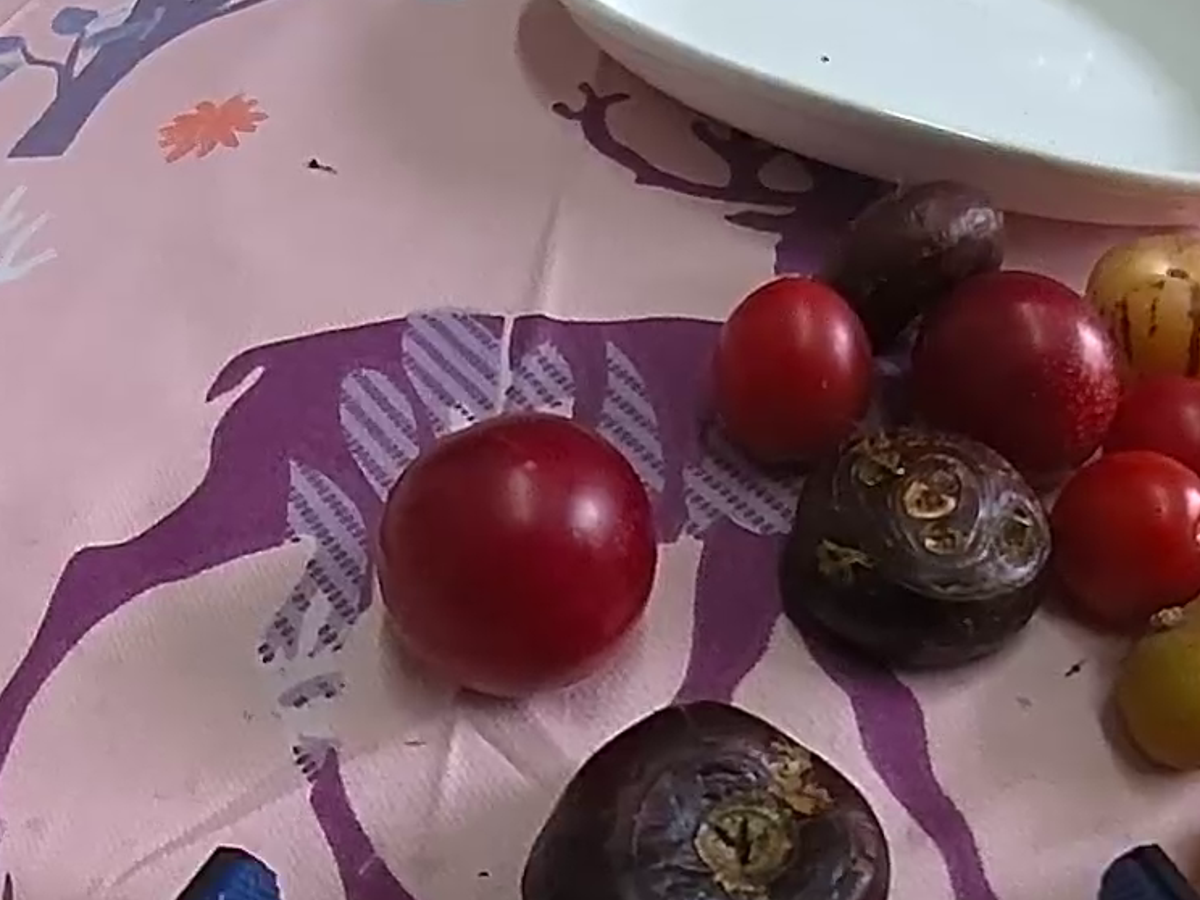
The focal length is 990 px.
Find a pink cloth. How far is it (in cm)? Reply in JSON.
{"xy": [220, 171], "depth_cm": 22.3}
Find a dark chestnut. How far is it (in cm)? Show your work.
Location: (920, 536)
Endpoints: (796, 512), (1045, 588)
Size in the image = √((1045 - 796)² + (588 - 512)²) = 260 px
Real size ≈ 4.1 cm
Distance from the camera = focal length × real size / size in the image = 990 × 4.1 / 260 = 15.6 cm
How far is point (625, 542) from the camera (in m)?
0.136
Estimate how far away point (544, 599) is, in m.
0.131
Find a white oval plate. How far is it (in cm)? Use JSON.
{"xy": [910, 26], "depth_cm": 28.3}
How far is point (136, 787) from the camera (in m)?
0.135
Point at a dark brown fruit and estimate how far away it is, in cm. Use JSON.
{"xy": [704, 878], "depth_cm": 11.7}
